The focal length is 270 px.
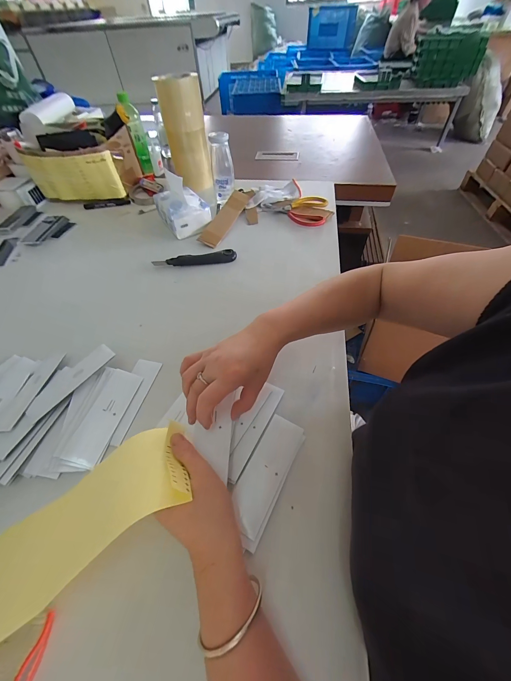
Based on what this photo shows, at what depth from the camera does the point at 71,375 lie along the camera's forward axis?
0.404 meters

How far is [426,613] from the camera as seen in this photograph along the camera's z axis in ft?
0.549

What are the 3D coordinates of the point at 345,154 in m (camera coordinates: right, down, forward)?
(0.328, -0.676, 0.966)

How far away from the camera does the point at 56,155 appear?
26.31 inches

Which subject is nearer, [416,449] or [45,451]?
[416,449]

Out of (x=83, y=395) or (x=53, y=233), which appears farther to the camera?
(x=53, y=233)

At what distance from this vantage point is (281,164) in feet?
3.123

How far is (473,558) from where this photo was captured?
16.0cm

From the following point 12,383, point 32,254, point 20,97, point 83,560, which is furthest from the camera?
point 20,97

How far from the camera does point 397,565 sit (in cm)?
19.6

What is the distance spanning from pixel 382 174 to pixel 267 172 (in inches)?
15.35

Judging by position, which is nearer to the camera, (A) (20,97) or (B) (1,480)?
(B) (1,480)

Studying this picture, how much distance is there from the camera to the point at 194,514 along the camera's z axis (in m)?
0.240

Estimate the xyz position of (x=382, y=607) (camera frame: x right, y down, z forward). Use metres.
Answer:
(0.094, 0.198, 0.197)

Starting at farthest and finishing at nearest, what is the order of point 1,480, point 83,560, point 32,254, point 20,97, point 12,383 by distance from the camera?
point 20,97
point 32,254
point 12,383
point 1,480
point 83,560

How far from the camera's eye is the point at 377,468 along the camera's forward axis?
0.844 feet

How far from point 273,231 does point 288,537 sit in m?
0.618

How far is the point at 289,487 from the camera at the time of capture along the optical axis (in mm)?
324

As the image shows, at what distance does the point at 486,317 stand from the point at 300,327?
7.17 inches

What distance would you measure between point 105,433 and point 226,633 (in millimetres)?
264

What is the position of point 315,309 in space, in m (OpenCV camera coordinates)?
(0.079, -0.041, 0.350)

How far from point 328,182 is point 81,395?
0.881m

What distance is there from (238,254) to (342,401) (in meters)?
0.398
